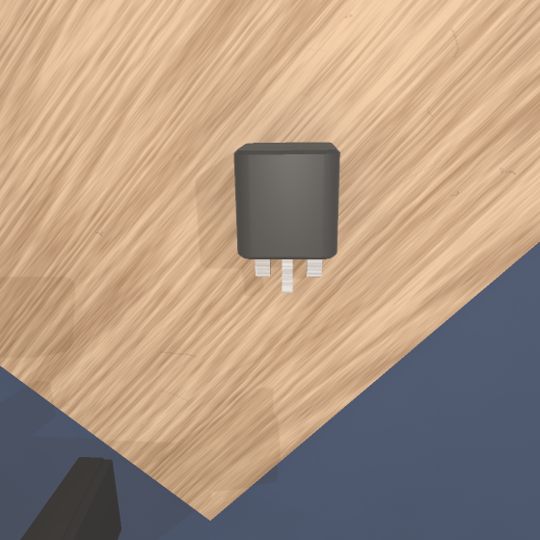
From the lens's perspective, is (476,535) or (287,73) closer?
(287,73)

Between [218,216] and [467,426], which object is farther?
[467,426]

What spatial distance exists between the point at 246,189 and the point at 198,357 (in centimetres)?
10.1

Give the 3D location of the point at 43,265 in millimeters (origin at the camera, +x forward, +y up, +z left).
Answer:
(224, 2, 105)

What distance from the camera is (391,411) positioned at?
24.2cm

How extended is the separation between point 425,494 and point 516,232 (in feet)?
0.481

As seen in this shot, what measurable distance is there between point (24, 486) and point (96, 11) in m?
0.249

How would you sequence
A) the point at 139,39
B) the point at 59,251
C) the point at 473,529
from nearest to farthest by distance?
the point at 139,39 < the point at 59,251 < the point at 473,529

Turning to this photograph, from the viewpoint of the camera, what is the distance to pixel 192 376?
0.783ft

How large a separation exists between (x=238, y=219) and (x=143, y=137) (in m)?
0.064

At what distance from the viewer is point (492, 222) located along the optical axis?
20.5 centimetres

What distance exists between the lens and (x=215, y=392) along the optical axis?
24.1 centimetres

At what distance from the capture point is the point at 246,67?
0.191 metres

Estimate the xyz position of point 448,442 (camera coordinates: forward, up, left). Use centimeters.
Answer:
(24.6, -8.8, -9.1)

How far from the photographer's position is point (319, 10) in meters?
0.183

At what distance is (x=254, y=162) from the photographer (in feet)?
0.538

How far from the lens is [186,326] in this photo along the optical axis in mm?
230
